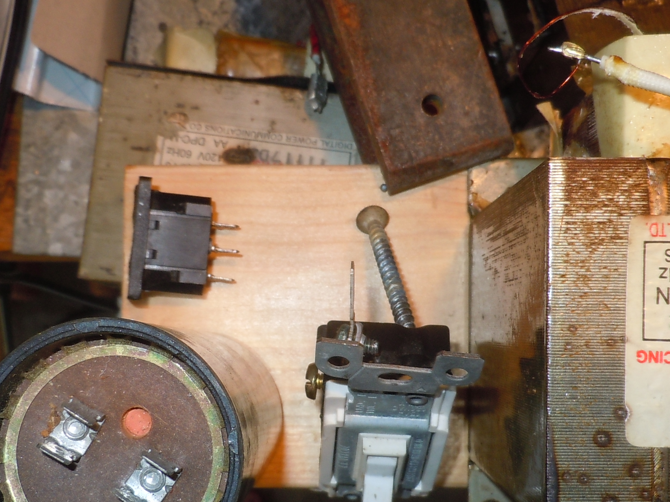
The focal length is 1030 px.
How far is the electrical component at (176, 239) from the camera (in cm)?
27.0
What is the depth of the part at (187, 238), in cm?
27.0
